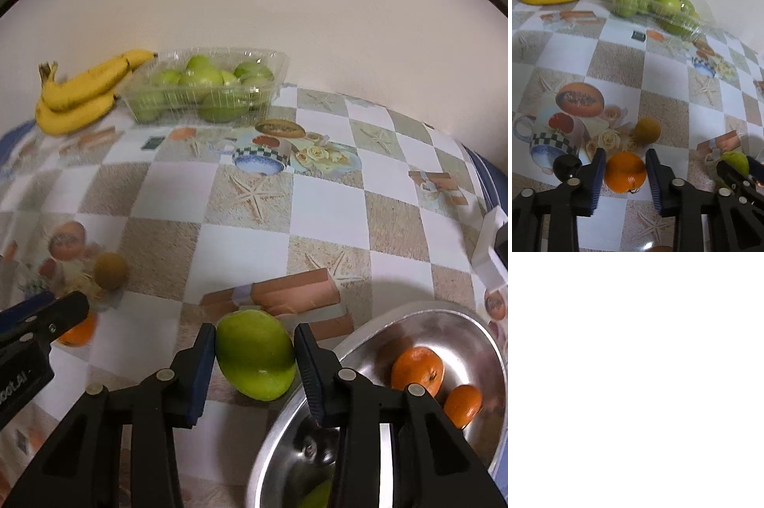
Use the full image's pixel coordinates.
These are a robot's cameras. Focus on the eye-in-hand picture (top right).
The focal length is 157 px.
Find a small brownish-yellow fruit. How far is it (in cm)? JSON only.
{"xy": [647, 130], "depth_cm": 14.8}
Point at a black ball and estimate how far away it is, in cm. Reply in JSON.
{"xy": [566, 165], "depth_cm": 12.0}
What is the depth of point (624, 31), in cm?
21.6
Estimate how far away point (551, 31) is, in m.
0.191
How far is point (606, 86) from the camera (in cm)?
17.7
